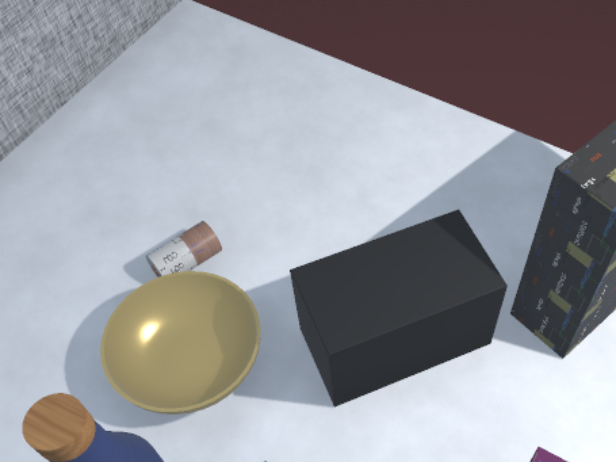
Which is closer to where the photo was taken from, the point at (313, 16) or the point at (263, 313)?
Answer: The point at (263, 313)
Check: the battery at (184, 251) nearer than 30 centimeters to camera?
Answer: No
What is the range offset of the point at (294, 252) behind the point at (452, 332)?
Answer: 12.3 centimeters
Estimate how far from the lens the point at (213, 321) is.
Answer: 65.5 centimeters
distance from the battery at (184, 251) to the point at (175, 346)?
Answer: 8.6 centimeters
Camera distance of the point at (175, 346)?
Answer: 64.5 centimeters
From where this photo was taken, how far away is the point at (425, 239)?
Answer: 57.9 centimeters
